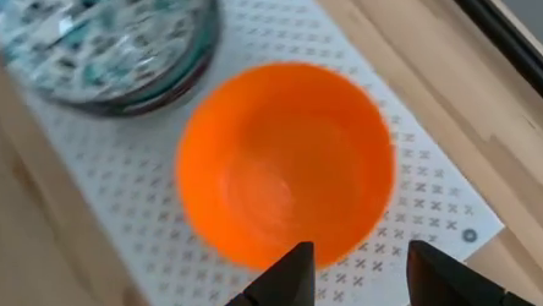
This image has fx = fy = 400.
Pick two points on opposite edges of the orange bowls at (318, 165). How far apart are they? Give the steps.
Physical size: about 11.8 cm
Edges: (177, 165), (395, 165)
Size in pixels = 395 - 177 = 218 px
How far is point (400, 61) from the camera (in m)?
0.441
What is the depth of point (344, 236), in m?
0.236
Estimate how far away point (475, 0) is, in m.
0.448
